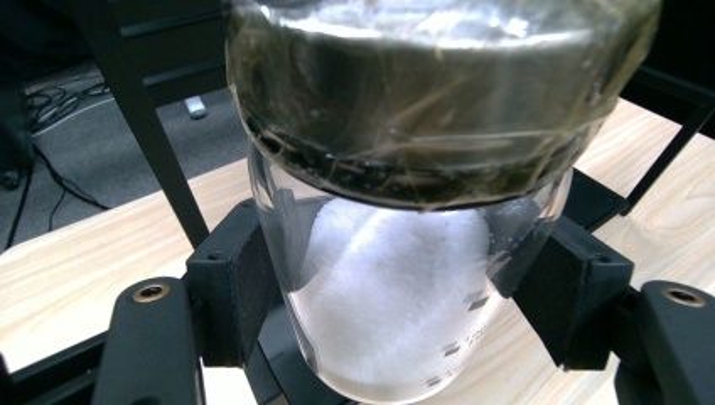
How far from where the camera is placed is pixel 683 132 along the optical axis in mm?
287

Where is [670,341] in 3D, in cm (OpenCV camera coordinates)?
(4.8, 2.1, 5.5)

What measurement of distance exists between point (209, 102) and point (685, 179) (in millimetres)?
1588

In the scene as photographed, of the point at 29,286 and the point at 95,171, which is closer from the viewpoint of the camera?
the point at 29,286

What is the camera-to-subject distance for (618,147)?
16.81 inches

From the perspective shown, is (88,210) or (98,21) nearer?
(98,21)

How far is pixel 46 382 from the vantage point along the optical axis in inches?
2.40

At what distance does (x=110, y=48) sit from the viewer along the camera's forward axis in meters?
0.118

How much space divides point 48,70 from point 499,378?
2.077 metres

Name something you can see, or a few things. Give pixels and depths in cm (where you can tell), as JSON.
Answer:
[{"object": "metal lid", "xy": [429, 76], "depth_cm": 4.2}, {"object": "white powder", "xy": [388, 296]}]

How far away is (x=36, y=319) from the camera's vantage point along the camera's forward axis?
27.7cm

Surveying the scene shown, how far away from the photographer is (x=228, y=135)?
55.80 inches

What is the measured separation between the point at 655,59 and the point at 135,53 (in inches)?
14.73

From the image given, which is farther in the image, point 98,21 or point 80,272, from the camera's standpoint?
point 80,272

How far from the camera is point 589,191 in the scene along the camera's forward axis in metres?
0.351

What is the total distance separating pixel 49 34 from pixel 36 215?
0.875 metres

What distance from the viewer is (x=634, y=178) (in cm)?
39.1

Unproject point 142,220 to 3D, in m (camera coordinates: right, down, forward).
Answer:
(-0.204, 0.016, 0.346)
